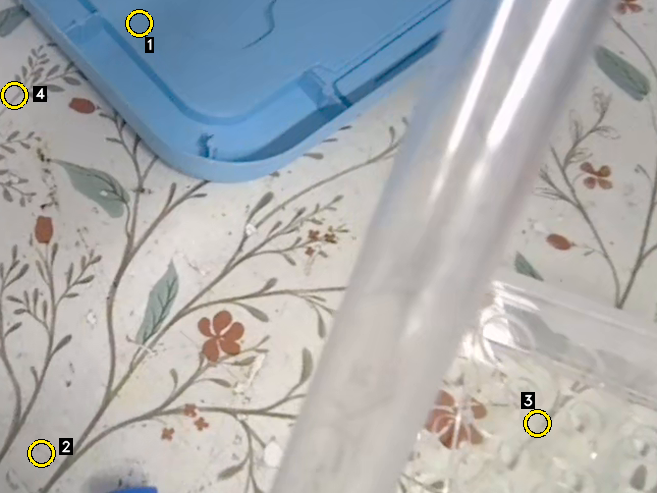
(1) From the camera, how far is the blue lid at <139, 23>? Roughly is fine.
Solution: The depth is 26cm.
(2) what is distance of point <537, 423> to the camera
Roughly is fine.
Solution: Looks like 24cm.
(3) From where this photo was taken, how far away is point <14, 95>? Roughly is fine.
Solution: That's 24cm.
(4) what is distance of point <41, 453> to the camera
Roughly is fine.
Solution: It's roughly 19cm from the lens.
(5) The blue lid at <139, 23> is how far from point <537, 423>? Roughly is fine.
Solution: Around 19cm.
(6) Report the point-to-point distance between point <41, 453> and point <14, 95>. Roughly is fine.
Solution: They're about 12cm apart.
